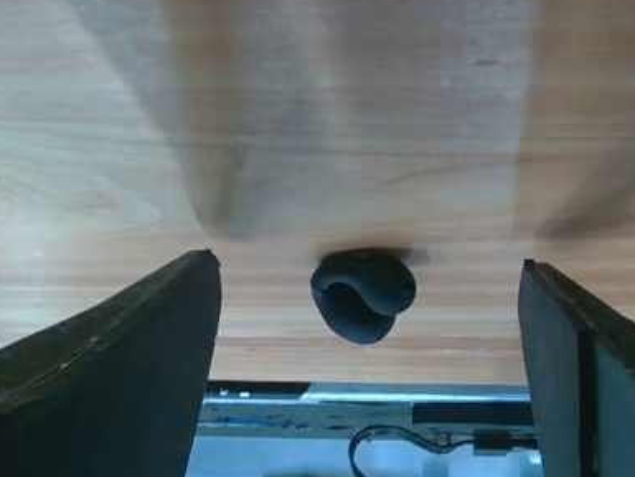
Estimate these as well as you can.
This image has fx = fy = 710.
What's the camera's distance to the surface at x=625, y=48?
3.4 inches
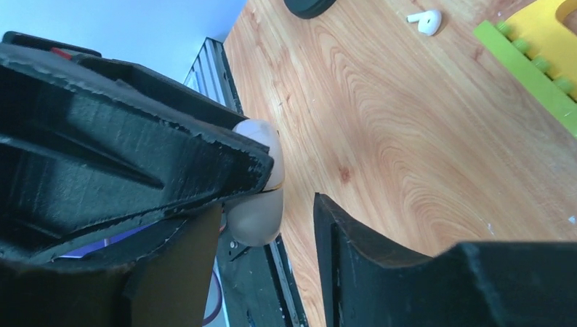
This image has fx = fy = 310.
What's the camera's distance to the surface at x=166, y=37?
22.2 inches
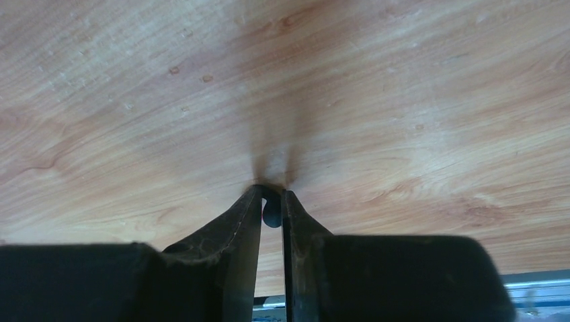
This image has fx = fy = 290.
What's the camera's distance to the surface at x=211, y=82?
4.1 inches
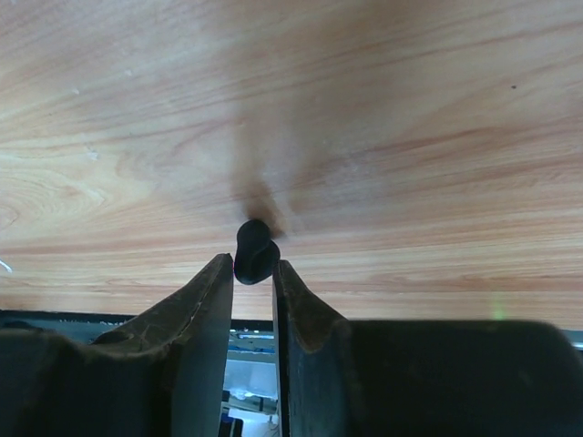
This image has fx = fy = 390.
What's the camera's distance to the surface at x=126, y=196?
5.7 inches
